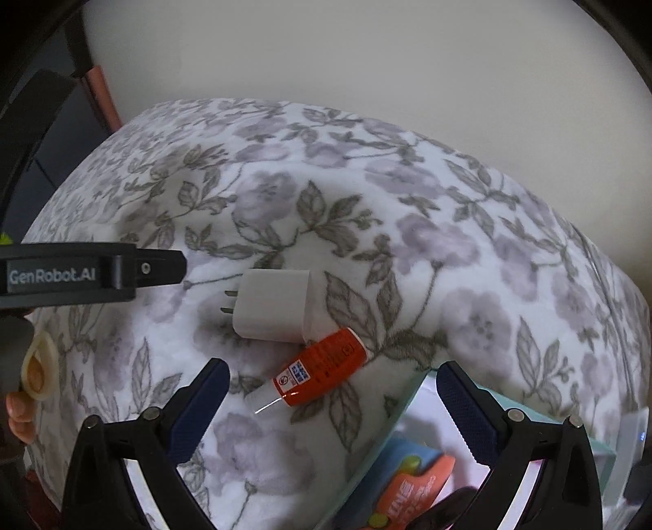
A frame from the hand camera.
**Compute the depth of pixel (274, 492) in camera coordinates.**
In this image, the depth of pixel (274, 492) is roughly 10.9 centimeters.

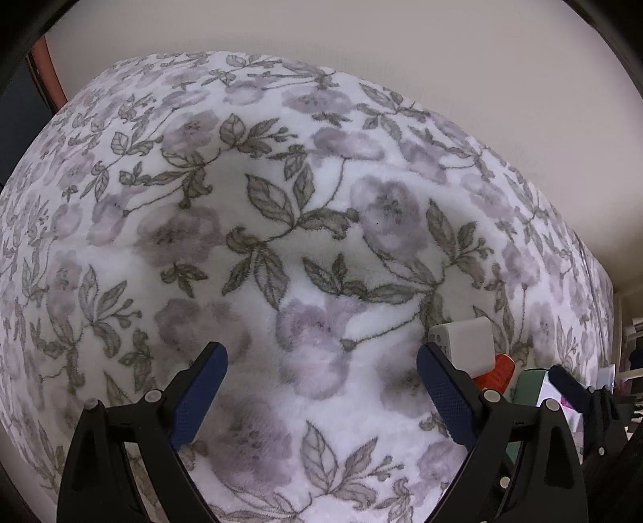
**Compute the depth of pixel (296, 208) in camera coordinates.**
In this image, the depth of pixel (296, 208) is roughly 17.5 centimeters.

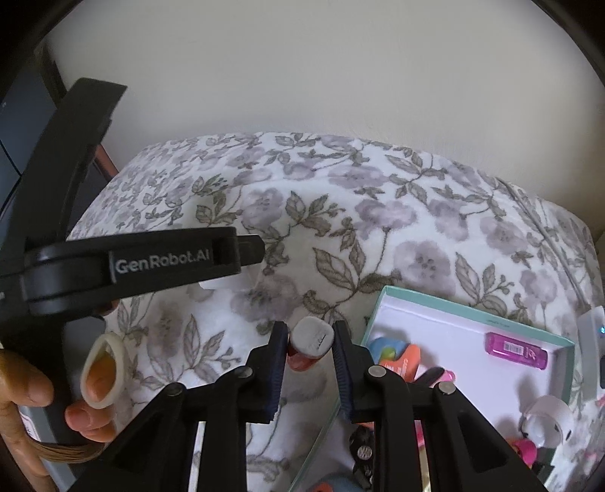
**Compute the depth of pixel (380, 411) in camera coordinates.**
In this image, the depth of pixel (380, 411) is roughly 6.1 centimeters.

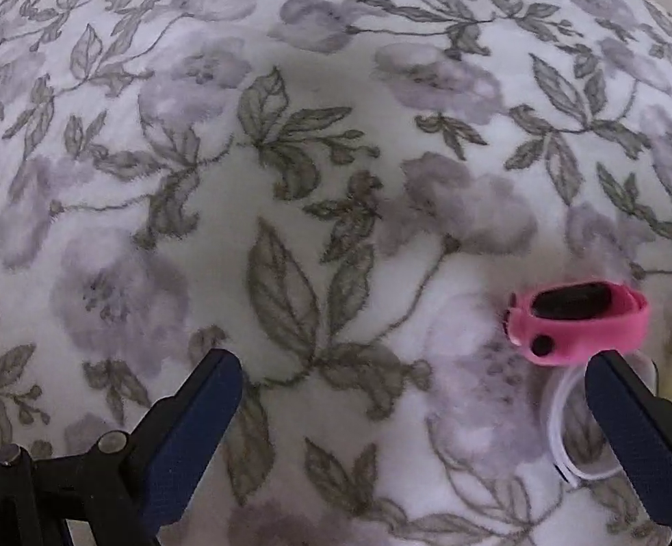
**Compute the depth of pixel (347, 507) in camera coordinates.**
In this image, the depth of pixel (347, 507) is roughly 14.3 centimeters.

